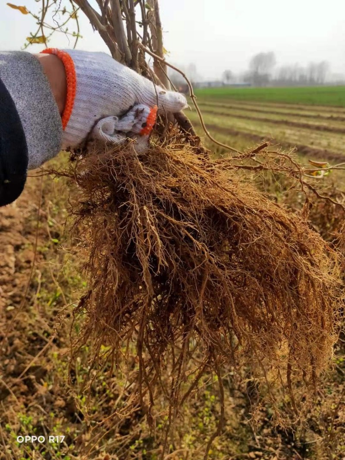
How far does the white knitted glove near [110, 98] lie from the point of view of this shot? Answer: 0.497 meters
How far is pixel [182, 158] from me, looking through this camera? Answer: 0.536 meters
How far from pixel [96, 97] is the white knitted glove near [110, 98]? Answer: 0.015 meters
